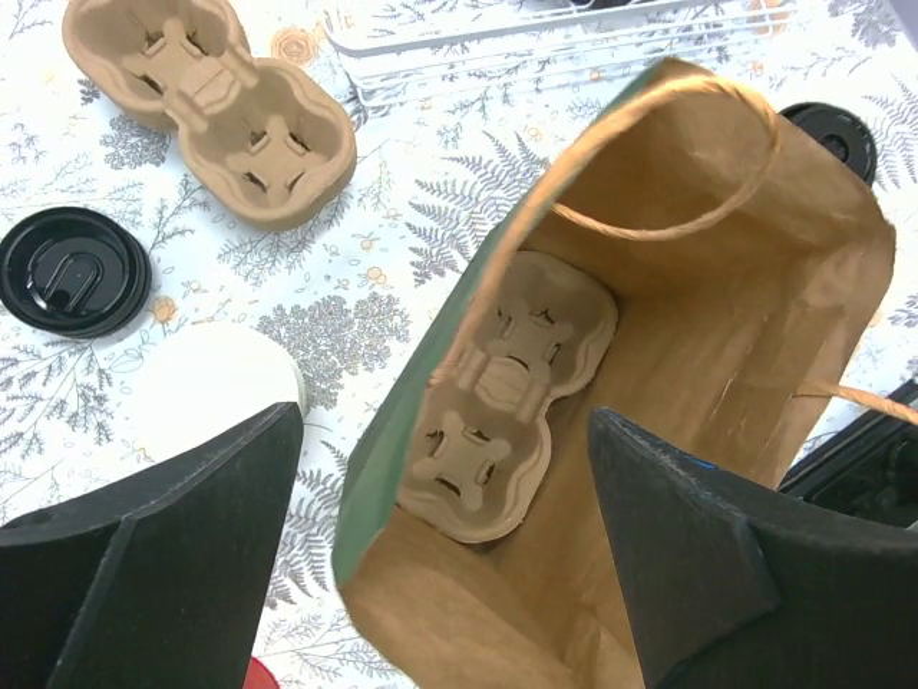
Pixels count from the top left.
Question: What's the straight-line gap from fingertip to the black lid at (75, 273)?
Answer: Estimated at 0.372 m.

